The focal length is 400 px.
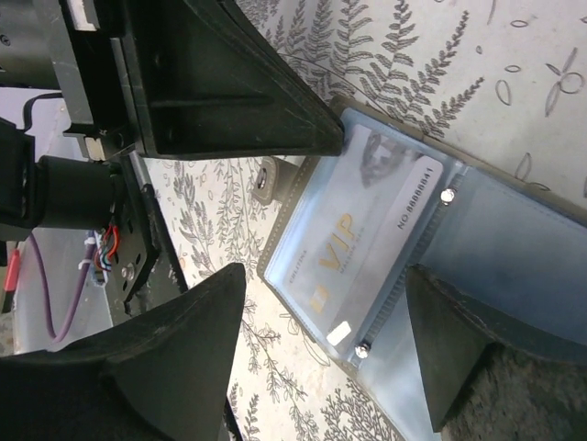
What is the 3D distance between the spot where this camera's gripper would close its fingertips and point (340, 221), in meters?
0.03

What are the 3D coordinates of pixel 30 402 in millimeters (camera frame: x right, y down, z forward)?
(-31, 22, 50)

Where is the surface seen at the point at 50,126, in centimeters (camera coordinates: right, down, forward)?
(-35.7, -13.9, 61.5)

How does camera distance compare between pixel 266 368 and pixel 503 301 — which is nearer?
pixel 503 301

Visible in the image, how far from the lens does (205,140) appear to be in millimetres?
180

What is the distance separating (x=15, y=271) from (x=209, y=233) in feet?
2.18

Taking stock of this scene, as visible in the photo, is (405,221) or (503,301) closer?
(503,301)

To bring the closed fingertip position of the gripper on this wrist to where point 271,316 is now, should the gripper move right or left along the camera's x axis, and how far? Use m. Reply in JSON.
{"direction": "left", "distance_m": 0.024}

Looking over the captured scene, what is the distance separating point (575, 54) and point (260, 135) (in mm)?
119

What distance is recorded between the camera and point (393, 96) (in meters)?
0.17

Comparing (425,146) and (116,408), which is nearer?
(116,408)

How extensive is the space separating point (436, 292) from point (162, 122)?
128 millimetres

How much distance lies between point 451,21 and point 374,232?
88 mm

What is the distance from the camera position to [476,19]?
0.464 feet

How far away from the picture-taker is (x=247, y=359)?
230 mm

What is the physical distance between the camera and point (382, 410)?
0.516 feet

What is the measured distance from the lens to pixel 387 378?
0.15 m

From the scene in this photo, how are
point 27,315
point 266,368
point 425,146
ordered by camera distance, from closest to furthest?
1. point 425,146
2. point 266,368
3. point 27,315

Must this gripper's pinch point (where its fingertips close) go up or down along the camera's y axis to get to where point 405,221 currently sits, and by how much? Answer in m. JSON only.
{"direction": "up", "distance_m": 0.020}

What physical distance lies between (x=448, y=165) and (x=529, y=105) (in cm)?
3.3

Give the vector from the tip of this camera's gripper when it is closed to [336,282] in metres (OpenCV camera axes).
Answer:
(0.007, 0.007, 0.022)

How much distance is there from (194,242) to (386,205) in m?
0.17

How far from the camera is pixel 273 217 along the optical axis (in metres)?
0.22

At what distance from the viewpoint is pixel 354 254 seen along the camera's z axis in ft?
0.54

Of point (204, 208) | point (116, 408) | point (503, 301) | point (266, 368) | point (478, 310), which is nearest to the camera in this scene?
point (116, 408)

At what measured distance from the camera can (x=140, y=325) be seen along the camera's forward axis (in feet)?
0.29

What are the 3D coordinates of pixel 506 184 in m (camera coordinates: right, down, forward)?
(0.072, -0.012, 0.129)
